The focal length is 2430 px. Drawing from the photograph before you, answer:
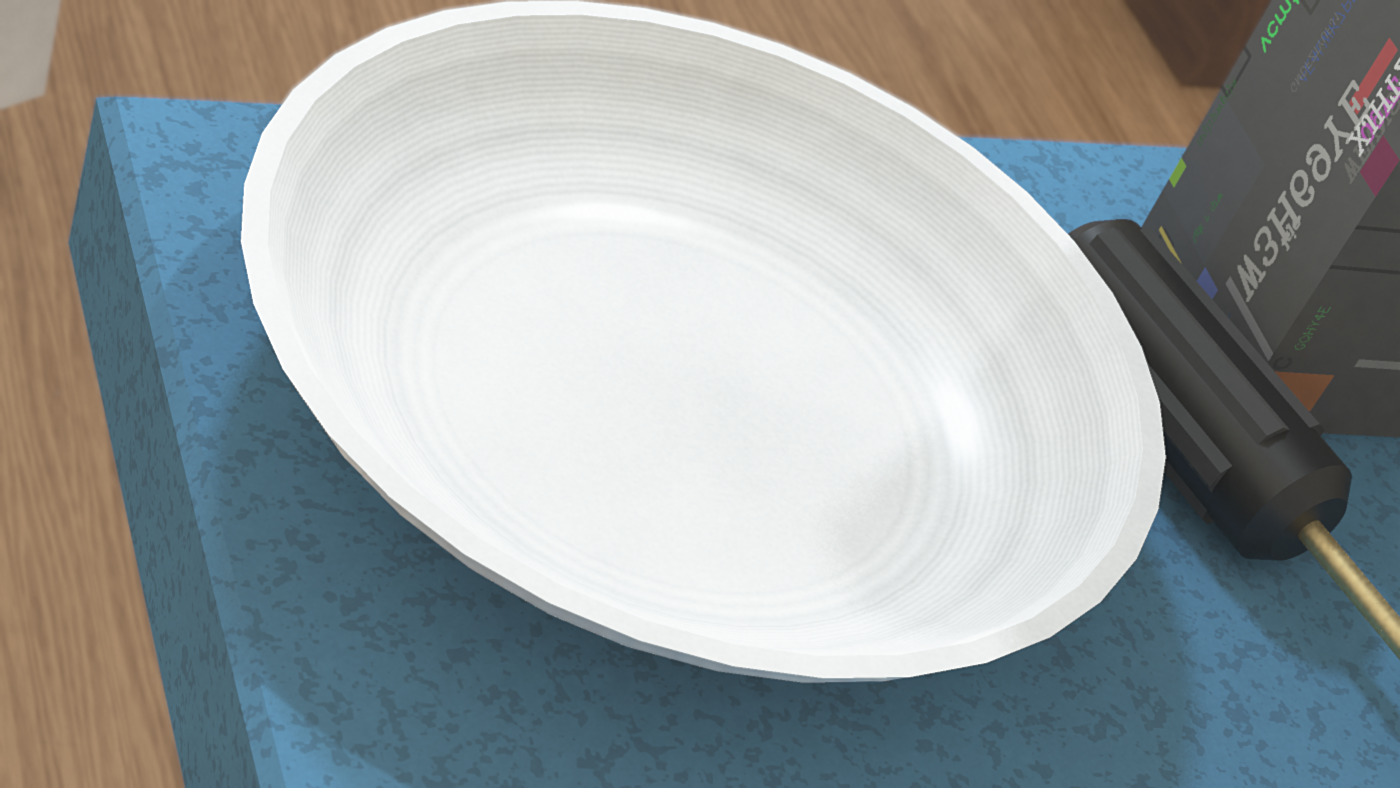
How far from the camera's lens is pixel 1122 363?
0.311 m

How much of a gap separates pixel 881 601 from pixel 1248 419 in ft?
0.201

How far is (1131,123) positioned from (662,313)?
142.9 centimetres

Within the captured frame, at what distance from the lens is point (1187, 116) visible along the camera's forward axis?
1732 mm

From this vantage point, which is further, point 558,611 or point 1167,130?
point 1167,130

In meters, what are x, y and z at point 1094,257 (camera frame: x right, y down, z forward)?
(0.054, -0.019, 0.335)

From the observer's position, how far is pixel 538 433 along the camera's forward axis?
0.963ft

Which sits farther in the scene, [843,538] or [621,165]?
[621,165]

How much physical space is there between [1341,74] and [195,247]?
0.496ft

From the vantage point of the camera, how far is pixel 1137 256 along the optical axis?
333mm

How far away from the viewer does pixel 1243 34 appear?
68.31 inches

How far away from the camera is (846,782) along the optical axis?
27.5 centimetres

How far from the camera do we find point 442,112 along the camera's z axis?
1.036ft

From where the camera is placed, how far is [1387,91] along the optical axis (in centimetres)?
31.4

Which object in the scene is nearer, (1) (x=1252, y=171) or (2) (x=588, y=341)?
(2) (x=588, y=341)

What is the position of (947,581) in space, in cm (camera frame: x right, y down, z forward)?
(3.0, 2.2, 29.2)

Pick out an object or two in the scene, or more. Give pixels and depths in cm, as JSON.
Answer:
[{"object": "bowl", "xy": [701, 342], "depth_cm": 31.5}]

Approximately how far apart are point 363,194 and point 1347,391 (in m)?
0.142
